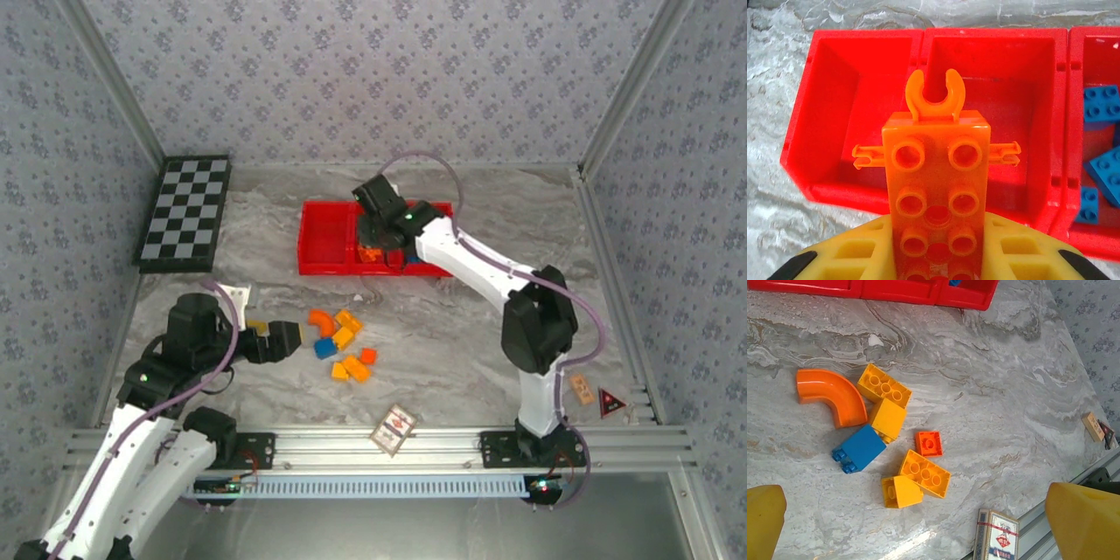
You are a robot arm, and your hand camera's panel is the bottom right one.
Which one's closer to my fingers, the little red-orange square at column 928, row 443 or the blue brick at column 861, row 449? Answer: The blue brick.
